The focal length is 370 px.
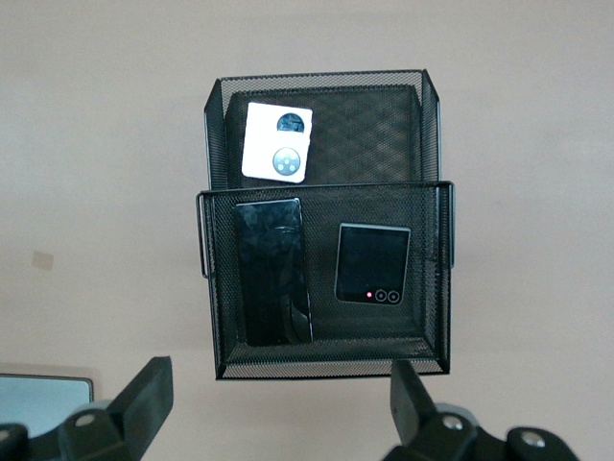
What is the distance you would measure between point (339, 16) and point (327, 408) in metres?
0.552

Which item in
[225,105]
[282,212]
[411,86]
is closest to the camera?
[282,212]

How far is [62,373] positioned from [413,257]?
54.8cm

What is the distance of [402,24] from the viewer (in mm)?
491

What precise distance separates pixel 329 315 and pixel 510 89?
0.396 m

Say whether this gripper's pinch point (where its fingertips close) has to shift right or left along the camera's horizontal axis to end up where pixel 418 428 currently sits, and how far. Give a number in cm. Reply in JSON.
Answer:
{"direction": "right", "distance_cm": 4.4}

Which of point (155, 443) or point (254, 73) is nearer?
point (254, 73)

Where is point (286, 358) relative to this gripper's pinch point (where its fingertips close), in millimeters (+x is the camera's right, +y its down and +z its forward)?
(-15, 82, 251)

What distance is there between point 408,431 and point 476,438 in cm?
2.7

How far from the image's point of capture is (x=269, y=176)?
434mm

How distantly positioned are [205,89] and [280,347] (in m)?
0.353

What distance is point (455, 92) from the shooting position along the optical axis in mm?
499

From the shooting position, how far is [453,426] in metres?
0.101

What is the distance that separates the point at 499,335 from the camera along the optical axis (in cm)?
53.2

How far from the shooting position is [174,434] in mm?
560

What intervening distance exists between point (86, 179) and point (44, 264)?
142mm

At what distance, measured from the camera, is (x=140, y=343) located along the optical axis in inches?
21.49

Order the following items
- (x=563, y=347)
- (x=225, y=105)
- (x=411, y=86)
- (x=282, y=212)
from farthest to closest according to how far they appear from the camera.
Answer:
(x=563, y=347), (x=411, y=86), (x=225, y=105), (x=282, y=212)

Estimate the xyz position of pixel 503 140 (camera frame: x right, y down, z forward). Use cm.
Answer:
(26.4, -12.5, 50.3)

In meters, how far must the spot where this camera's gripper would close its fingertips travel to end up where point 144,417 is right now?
0.060

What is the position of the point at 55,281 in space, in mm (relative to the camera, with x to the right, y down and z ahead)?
(-373, 73, 539)

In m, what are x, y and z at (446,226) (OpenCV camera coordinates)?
(0.141, -0.006, 0.380)

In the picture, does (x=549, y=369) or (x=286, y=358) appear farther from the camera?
(x=549, y=369)

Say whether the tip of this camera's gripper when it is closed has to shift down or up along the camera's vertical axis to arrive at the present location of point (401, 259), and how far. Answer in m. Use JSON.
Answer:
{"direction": "up", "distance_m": 0.031}

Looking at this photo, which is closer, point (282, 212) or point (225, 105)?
point (282, 212)

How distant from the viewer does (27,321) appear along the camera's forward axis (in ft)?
1.791

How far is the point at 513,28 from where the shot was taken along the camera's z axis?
1.601 feet
